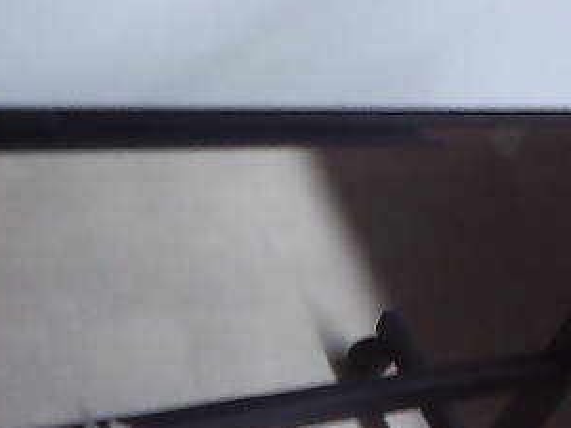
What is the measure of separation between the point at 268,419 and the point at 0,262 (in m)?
0.656

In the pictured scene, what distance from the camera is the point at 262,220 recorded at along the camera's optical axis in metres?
1.558

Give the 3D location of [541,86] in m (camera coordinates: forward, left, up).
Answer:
(0.652, -0.190, 0.095)

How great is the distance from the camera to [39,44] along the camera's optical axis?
0.476 meters

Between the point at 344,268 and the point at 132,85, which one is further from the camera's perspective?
the point at 344,268

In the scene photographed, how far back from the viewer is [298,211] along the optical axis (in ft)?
5.274

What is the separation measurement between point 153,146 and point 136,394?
0.760 meters

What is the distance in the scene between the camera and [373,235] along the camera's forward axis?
1601 mm

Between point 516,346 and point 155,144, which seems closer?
point 155,144

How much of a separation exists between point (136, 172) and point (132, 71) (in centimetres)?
107.5

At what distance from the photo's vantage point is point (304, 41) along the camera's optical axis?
541 mm

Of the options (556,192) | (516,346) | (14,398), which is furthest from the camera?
(556,192)

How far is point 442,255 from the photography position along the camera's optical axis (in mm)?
1610

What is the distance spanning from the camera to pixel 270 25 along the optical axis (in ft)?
1.715

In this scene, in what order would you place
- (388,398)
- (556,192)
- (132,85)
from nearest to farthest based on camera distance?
(132,85) < (388,398) < (556,192)

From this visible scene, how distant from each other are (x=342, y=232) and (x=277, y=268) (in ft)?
0.565

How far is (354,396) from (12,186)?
821 millimetres

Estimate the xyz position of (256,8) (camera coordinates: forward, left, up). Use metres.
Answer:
(0.510, 0.017, 0.123)

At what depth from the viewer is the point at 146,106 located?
533mm

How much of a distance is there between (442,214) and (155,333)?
65.7 cm

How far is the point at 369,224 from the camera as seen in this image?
1628mm

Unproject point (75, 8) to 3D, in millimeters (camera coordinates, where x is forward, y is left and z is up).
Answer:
(468, 116, 114)

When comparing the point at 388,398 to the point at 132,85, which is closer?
the point at 132,85
